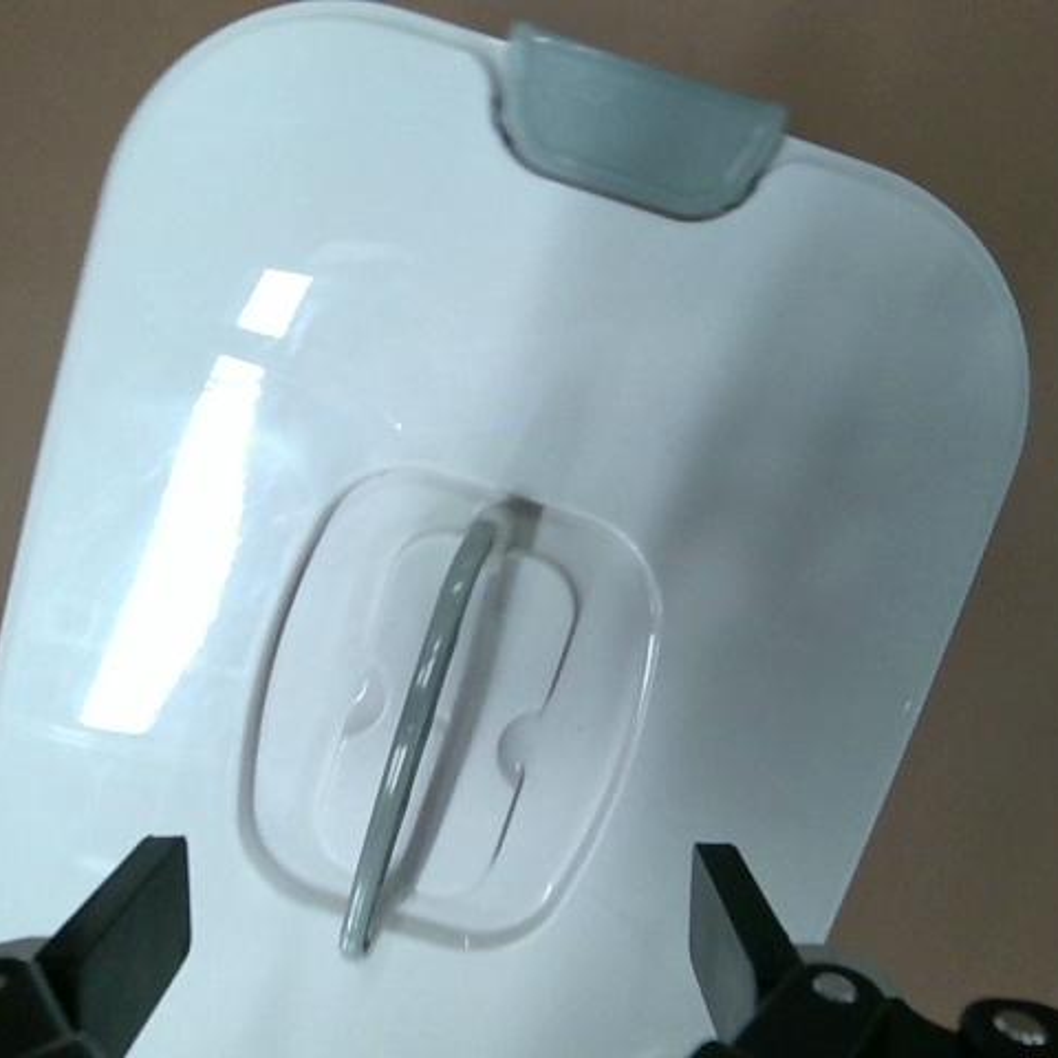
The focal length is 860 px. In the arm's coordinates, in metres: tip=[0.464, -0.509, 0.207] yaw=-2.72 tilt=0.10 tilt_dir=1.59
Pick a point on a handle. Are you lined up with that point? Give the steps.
Handle: at (441, 633)
Going straight down, the gripper lands at: (470, 709)
Error right in the picture ≈ -0.007 m
Error up in the picture ≈ 0.024 m
Picture right, in the arm's axes = (cos(yaw), sin(yaw)) = (cos(-2.72), sin(-2.72)) = (-0.912, -0.409)
Picture up, in the arm's axes = (-sin(yaw), cos(yaw)) = (0.409, -0.912)
Move = error right × picture right + error up × picture up = -0.007 × (-0.912, -0.409) + 0.024 × (0.409, -0.912) = (0.016, -0.019) m
New position = tip + move = (0.464, -0.509) + (0.016, -0.019) = (0.480, -0.528) m
Length of the move = √(0.016² + (-0.019)²) = 0.025 m
Lined up (within 0.02 m)? 0.025 ≥ 0.02, so no
